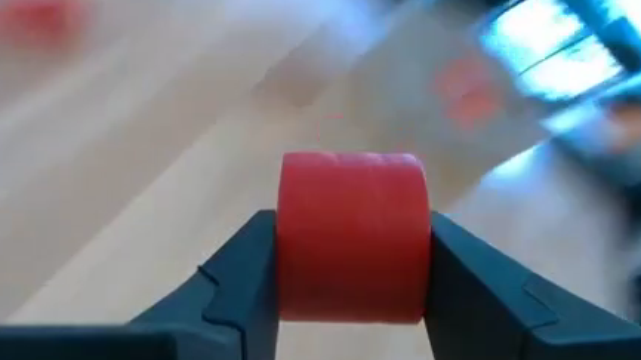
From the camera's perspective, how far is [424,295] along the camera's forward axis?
0.323 ft

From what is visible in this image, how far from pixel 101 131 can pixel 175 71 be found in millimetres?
83

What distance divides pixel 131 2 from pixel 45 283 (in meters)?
0.228

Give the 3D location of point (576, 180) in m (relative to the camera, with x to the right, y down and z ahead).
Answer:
(0.346, -0.001, 0.660)

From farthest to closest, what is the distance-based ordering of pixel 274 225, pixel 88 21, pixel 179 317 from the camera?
pixel 88 21 > pixel 274 225 > pixel 179 317

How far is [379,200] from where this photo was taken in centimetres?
10.5

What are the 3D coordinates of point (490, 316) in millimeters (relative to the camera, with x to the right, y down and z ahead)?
(24, 19, 69)

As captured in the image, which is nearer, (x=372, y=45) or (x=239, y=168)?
(x=239, y=168)

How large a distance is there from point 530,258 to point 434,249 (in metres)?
0.469

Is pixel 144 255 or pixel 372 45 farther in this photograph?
pixel 372 45

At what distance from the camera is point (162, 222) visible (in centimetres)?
29.8

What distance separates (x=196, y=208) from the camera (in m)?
0.316

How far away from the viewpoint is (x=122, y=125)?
312 millimetres

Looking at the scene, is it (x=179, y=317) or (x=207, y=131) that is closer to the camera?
(x=179, y=317)

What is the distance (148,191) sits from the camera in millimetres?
302

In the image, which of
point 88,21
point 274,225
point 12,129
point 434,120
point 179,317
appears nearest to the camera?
point 179,317

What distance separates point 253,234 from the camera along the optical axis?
0.091m

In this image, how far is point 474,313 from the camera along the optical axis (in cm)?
7.4

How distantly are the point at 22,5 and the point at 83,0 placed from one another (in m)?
0.043

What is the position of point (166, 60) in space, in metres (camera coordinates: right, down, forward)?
(-0.118, -0.092, 0.358)

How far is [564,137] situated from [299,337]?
1.852ft

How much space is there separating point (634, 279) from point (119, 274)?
0.620m

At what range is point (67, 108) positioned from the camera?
0.294 meters
